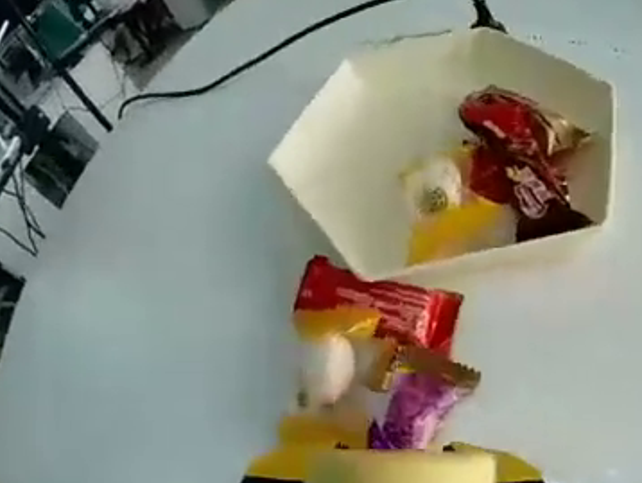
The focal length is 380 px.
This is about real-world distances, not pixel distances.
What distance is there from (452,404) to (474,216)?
84 mm

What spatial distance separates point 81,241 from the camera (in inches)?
14.55

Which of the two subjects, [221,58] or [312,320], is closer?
[312,320]

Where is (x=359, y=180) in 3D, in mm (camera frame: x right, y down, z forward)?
(23, -38, 232)

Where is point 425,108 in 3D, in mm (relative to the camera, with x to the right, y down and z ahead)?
(69, -93, 244)

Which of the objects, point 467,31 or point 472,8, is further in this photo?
point 472,8

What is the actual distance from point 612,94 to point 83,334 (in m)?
0.43

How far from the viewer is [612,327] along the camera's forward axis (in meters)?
0.13

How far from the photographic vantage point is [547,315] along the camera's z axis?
0.15 meters

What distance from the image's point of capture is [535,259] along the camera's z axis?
0.16 metres

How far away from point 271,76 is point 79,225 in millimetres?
283

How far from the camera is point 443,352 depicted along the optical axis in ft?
0.50

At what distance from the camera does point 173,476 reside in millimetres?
179

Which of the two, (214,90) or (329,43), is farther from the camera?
(214,90)

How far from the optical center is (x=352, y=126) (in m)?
0.26

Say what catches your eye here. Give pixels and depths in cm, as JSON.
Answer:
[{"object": "pale candy", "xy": [325, 367], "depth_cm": 15.7}, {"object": "red wrapper", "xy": [377, 306], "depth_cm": 16.9}, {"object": "purple snack packet", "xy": [413, 410], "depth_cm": 13.2}, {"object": "hexagonal cream container", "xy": [364, 115], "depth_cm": 25.9}]

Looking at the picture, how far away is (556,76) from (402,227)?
0.474ft

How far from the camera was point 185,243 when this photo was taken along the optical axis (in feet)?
0.91
